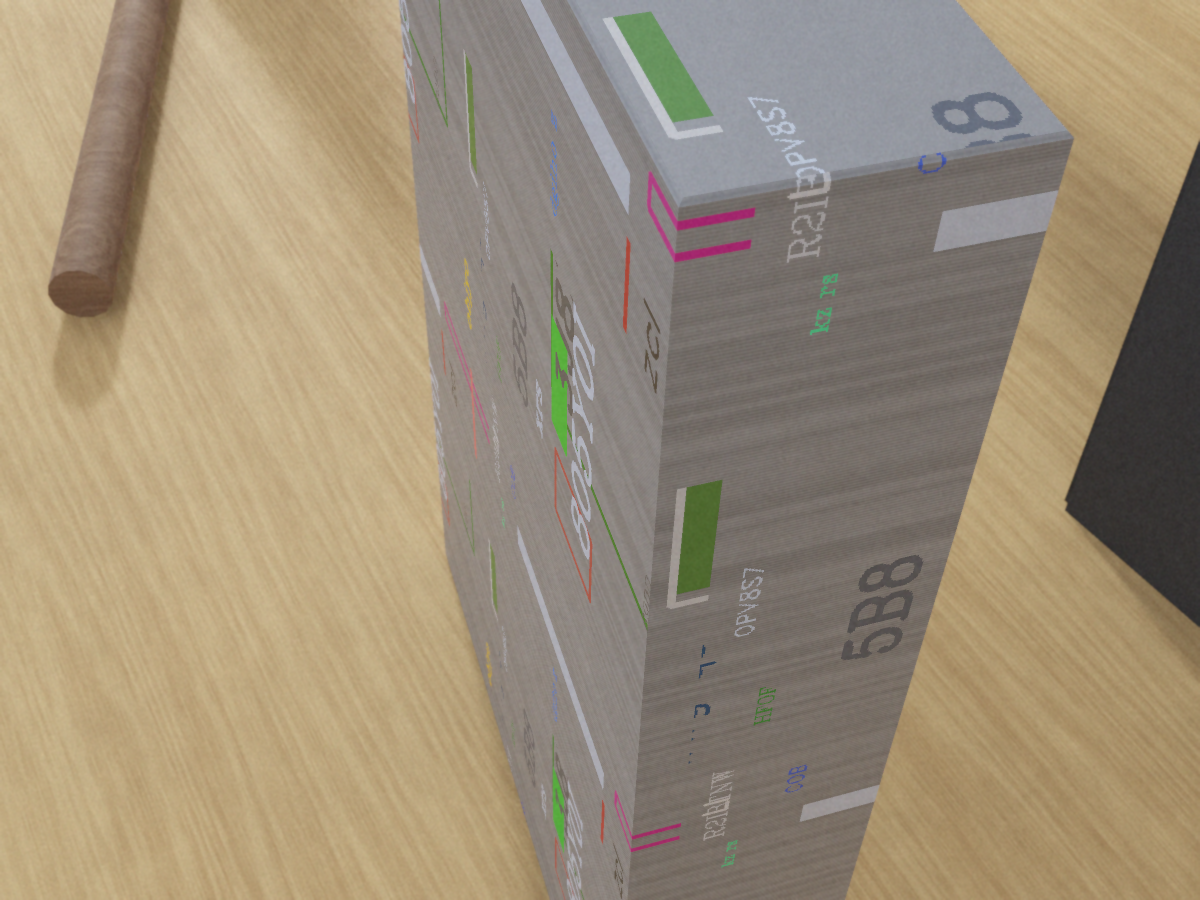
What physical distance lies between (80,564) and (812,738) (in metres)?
0.324

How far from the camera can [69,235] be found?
0.612m

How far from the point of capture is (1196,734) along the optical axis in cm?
49.2

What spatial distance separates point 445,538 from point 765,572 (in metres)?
0.289

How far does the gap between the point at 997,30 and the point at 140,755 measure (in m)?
0.552

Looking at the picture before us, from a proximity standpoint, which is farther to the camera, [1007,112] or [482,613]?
[482,613]

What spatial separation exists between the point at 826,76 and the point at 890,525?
79 millimetres

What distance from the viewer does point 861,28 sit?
0.697 feet

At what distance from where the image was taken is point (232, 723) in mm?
487

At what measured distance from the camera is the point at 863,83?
0.667 ft

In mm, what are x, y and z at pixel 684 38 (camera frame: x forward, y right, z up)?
(210, 12, 57)

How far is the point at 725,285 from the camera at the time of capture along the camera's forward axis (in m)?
0.198

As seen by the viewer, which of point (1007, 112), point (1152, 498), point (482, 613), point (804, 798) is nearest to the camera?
point (1007, 112)

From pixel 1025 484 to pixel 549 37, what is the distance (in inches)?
14.90

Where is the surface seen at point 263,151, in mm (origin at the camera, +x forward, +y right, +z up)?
(693, -153, 136)

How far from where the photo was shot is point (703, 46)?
0.684 ft

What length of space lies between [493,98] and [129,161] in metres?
0.417

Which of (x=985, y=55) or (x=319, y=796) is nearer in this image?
(x=985, y=55)

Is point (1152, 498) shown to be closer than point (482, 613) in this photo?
No

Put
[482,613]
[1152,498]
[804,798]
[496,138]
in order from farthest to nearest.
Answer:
[1152,498] > [482,613] > [804,798] > [496,138]

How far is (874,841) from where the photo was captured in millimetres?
463

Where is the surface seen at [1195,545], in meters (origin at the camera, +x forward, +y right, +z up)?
(0.506, 0.198, -0.032)

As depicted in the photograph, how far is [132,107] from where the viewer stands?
26.64 inches
